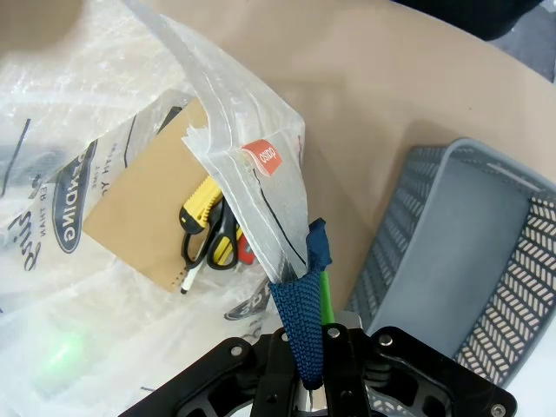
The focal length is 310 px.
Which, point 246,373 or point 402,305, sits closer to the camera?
point 246,373

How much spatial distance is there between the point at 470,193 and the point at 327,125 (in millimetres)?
203

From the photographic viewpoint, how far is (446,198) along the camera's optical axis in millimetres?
358

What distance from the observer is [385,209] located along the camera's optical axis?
37.0 cm

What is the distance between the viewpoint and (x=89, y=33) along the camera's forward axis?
34.3cm

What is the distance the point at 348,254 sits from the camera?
389 mm

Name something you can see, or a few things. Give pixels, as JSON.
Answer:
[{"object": "flat tan cardboard box", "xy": [131, 209]}]

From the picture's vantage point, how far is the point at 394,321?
0.406 m

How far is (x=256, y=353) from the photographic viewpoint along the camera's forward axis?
0.100 meters

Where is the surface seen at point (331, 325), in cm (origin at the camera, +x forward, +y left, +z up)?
(10.8, -1.9, -4.0)

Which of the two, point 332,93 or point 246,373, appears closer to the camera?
point 246,373

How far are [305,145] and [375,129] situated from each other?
0.085 m

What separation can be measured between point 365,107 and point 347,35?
90 mm

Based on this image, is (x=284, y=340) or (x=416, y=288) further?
(x=416, y=288)

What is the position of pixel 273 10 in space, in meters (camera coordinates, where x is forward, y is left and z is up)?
(0.322, 0.007, 0.244)

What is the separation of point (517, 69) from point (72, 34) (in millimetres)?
636

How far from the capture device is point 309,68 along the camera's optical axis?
33.8 cm

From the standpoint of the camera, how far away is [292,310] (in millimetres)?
99
